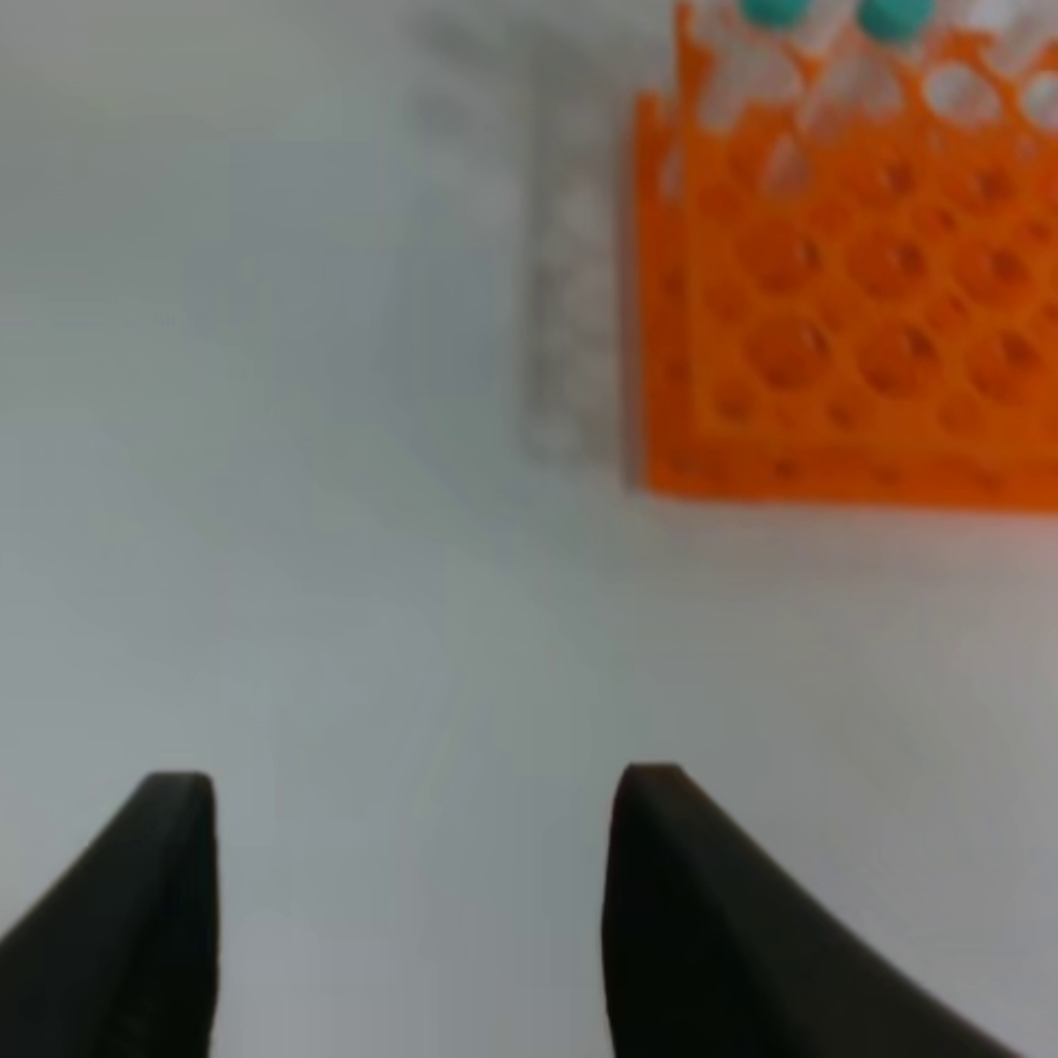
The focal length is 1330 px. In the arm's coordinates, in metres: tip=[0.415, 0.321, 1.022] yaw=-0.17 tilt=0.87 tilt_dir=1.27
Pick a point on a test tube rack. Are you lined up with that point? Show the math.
Test tube rack: at (865, 285)
Spot straight below the gripper: below the image
Error right in the image ≈ 0.197 m
Error up in the image ≈ 0.247 m
Image right, in the arm's axes = (cos(yaw), sin(yaw)) = (cos(-0.17), sin(-0.17)) = (0.986, -0.169)
Image up, in the arm's axes = (-sin(yaw), cos(yaw)) = (0.169, 0.986)
Move = error right × image right + error up × image up = 0.197 × (0.986, -0.169) + 0.247 × (0.169, 0.986) = (0.236, 0.210) m
New position = tip + move = (0.415, 0.321) + (0.236, 0.210) = (0.651, 0.531) m
Length of the move = √(0.236² + 0.210²) = 0.316 m
Lined up (within 0.02 m)? 0.316 ≥ 0.02, so no
